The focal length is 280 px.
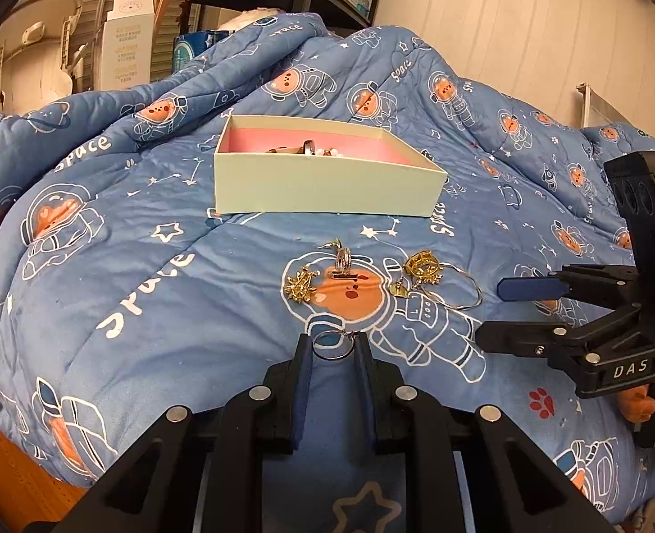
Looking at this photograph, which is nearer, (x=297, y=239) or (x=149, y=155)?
(x=297, y=239)

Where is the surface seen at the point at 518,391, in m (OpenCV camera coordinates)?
(0.105, 0.069, 0.115)

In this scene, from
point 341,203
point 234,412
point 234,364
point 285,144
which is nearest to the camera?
point 234,412

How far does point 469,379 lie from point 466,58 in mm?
1532

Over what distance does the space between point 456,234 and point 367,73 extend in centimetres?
34.8

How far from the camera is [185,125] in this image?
312 mm

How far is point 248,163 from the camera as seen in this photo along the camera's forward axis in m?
0.182

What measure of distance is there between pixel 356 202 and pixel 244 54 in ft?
1.096

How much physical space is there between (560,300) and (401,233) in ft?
0.603

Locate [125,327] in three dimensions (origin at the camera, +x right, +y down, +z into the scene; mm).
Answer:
(-97, 28, 103)

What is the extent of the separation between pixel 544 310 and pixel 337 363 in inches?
7.62

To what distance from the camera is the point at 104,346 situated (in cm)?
9.3

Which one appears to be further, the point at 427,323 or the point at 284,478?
the point at 427,323

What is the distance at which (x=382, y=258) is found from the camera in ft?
0.633

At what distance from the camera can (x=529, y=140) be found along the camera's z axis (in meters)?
0.473

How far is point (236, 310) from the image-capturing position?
5.23 inches

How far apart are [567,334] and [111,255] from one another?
256mm

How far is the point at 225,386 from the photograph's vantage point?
9.8 cm

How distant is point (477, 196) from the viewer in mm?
345

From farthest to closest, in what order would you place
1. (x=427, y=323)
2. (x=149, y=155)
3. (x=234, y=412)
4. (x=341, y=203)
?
(x=149, y=155) → (x=341, y=203) → (x=427, y=323) → (x=234, y=412)

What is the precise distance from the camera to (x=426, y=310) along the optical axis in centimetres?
15.9

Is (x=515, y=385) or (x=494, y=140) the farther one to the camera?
(x=494, y=140)

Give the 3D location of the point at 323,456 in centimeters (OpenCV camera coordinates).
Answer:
(-0.2, 6.9, 8.4)
